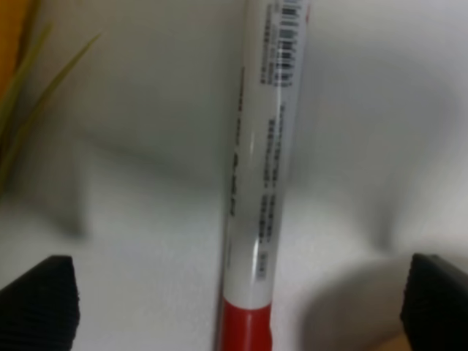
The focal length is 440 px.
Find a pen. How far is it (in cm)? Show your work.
Position in the image: (259, 183)
Edge pixels: (231, 172), (286, 177)
Size in the image = sqrt((286 - 231)**2 + (177 - 172)**2) = 55 px
Actual size ~ 1.6 cm
Depth = focal length * actual size / size in the image = 440 * 1.6 / 55 = 12.8 cm
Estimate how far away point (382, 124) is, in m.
0.13
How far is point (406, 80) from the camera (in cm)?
12.5
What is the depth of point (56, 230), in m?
0.14
